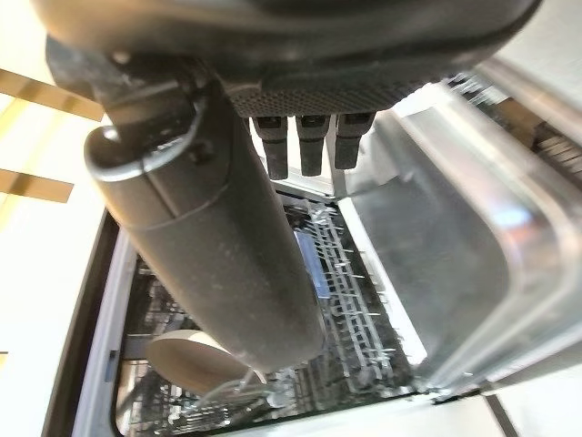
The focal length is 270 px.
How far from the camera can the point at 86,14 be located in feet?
0.135

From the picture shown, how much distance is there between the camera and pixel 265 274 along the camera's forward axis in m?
0.069

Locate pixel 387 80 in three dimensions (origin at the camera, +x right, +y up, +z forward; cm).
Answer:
(2.1, 3.1, 5.8)

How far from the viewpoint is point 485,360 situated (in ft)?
0.796

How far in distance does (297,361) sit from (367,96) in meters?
0.088

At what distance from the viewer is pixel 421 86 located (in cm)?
6.2

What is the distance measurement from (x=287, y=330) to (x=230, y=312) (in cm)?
2.1

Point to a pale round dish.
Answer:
[186,369]

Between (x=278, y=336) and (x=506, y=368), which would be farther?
(x=506, y=368)

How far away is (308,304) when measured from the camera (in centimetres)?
8.8

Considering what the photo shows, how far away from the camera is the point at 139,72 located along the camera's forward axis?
4.5cm

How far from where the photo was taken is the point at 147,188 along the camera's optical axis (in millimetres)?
51

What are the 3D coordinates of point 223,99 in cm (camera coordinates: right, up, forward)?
(-1.3, 2.4, 5.1)

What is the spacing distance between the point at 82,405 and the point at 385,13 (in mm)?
400

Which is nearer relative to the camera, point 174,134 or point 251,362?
point 174,134

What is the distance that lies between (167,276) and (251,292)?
20 millimetres

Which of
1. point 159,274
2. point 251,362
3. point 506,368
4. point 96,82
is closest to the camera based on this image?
point 96,82

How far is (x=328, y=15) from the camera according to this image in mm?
43
